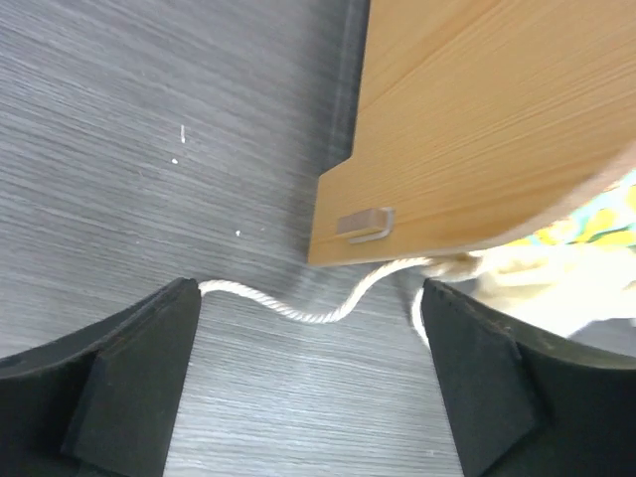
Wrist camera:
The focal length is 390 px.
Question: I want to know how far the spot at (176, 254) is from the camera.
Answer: about 222 mm

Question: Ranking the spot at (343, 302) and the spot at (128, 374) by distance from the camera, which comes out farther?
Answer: the spot at (343, 302)

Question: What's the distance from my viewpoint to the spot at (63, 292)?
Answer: about 197 mm

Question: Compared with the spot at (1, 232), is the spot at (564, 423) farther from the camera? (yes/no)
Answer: no

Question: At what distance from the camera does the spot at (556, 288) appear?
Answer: about 179 mm

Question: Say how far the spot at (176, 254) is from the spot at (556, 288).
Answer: about 197 mm

